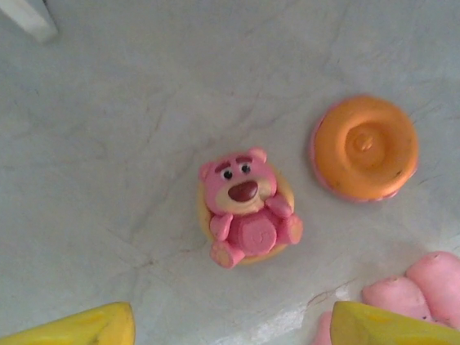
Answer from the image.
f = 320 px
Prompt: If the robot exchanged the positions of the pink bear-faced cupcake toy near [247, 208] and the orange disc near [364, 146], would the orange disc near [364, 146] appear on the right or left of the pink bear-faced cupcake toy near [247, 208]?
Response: Left

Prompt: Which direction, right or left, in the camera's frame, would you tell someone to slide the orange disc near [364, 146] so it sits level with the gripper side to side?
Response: Left

